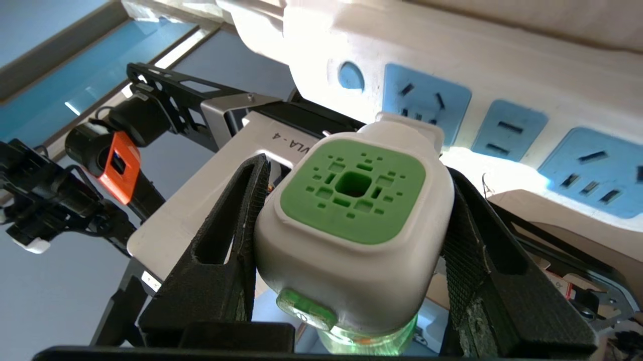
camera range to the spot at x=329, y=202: 9cm
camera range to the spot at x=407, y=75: 14cm
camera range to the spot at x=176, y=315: 7cm
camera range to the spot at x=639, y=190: 11cm
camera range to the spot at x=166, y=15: 178cm
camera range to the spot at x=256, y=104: 50cm
